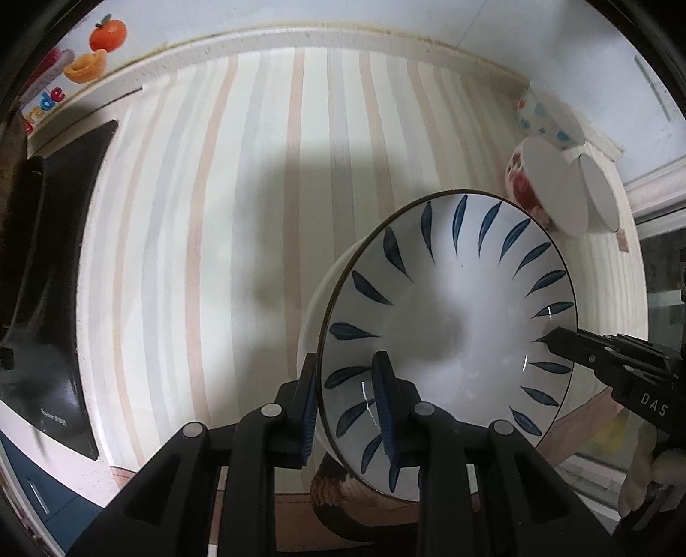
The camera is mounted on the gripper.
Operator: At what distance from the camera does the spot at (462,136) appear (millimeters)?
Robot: I'd estimate 242 millimeters.
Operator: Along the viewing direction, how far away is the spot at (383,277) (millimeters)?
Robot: I'd estimate 128 millimeters.
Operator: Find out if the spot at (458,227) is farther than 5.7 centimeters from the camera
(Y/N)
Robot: Y
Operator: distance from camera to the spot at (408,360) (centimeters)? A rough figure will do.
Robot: 14 centimeters from the camera.
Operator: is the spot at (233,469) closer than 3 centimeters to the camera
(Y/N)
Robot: N
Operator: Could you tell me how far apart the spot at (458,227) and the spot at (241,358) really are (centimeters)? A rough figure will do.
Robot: It comes to 18 centimeters.
